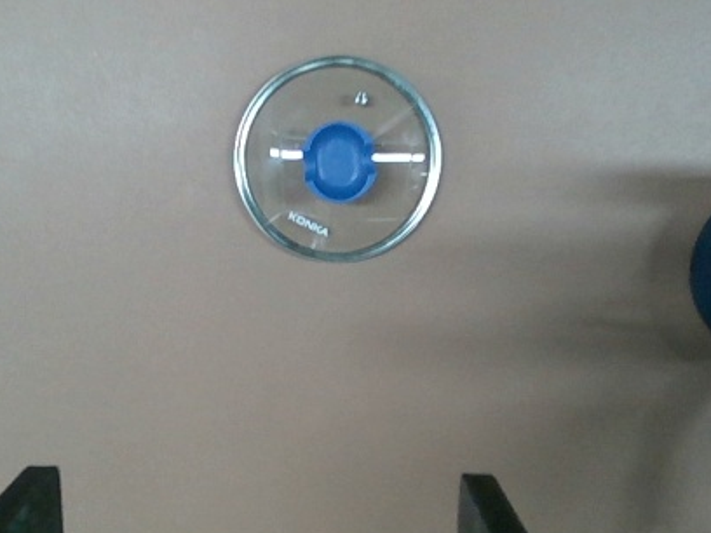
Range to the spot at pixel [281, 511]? Around 24.4 inches.
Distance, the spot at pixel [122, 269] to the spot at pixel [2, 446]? approx 7.9 inches
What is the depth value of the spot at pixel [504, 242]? Roughly 23.4 inches from the viewpoint.
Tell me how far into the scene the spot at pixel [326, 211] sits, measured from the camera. Close to 22.8 inches.
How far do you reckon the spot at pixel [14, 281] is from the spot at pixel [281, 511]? 12.5 inches or so.
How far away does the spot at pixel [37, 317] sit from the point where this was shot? That's 22.7 inches.
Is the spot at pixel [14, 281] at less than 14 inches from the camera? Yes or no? no
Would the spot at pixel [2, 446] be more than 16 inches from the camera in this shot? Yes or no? yes
